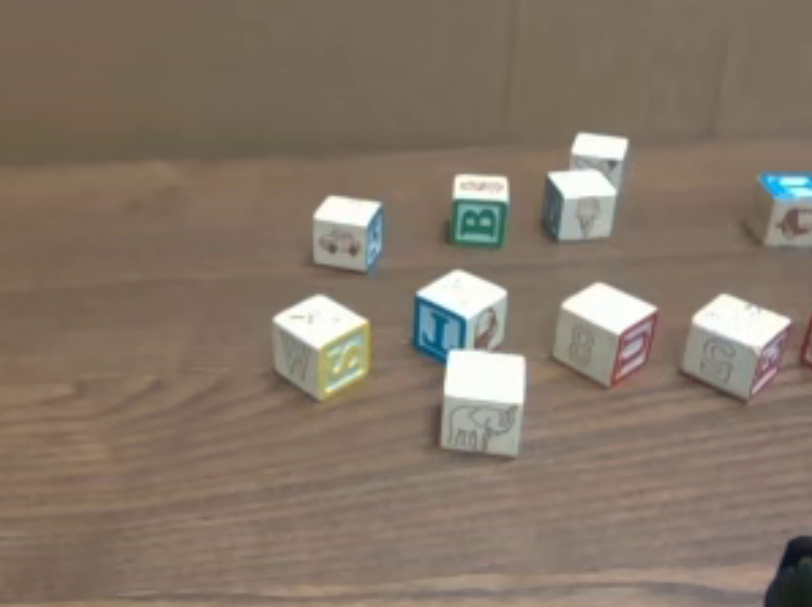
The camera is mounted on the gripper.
Q: Which side of the lettered cube located at <737, 338> do I nudge, left or right, so it ends up closer to the middle of the image? Answer in JSON.
A: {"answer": "right"}
Q: If I exchange the positions of the numbered cube located at <320, 327> and the lettered cube located at <737, 338>, which way does the numbered cube located at <320, 327> travel in this photo, left or right? Answer in JSON.
A: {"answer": "right"}
